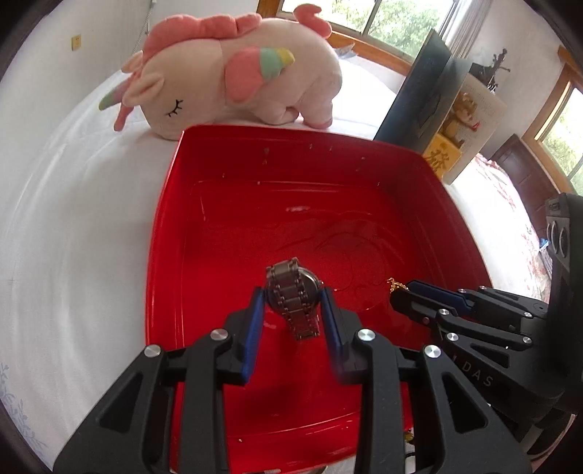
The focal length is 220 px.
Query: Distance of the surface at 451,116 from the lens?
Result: Close to 23 centimetres.
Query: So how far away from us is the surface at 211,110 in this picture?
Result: It's roughly 21 centimetres from the lens.
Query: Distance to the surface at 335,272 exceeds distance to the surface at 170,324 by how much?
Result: Close to 7 centimetres.
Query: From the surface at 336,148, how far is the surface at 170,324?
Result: ~20 centimetres
